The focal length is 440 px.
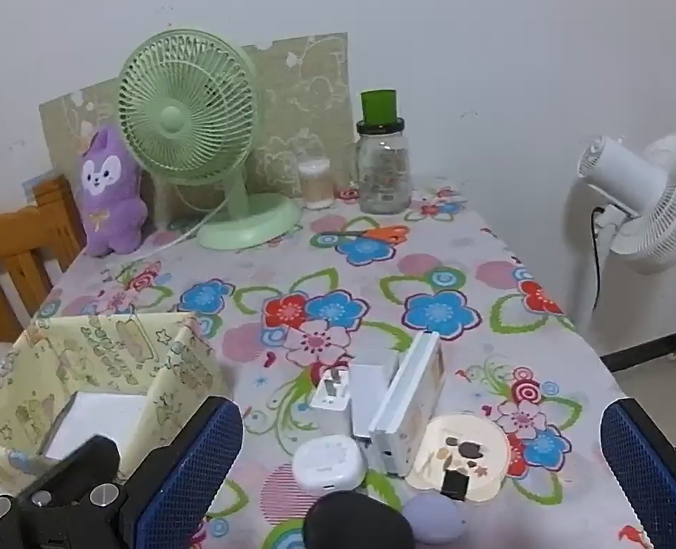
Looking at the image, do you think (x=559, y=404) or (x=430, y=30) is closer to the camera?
(x=559, y=404)

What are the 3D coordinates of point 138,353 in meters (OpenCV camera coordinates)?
(-0.176, 0.066, 0.345)

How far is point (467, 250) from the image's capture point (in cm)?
53.9

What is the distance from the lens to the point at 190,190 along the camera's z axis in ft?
2.504

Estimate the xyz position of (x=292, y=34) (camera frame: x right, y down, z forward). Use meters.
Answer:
(-0.091, -0.397, 0.644)

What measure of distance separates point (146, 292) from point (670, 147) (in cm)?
91.8

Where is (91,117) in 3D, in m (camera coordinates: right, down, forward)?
(-0.468, -0.282, 0.673)

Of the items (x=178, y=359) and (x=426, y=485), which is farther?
(x=178, y=359)

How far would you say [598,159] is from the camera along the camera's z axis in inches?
24.56

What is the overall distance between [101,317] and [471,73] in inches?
27.03

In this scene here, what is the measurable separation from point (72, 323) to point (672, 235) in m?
0.825

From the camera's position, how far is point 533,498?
245 millimetres

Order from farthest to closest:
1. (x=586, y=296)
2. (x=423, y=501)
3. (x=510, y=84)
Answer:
(x=586, y=296)
(x=510, y=84)
(x=423, y=501)

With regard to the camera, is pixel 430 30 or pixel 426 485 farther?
pixel 430 30

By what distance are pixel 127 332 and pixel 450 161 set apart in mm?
641

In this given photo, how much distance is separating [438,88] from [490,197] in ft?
0.813

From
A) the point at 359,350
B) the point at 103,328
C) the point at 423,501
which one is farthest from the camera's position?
the point at 359,350

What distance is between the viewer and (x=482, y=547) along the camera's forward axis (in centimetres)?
22.5

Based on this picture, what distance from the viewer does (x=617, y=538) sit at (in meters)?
0.200

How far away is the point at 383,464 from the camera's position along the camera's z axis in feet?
0.901

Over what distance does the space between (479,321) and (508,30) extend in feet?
1.844

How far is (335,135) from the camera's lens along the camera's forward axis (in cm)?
74.1

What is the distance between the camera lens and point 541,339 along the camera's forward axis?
38.0 cm
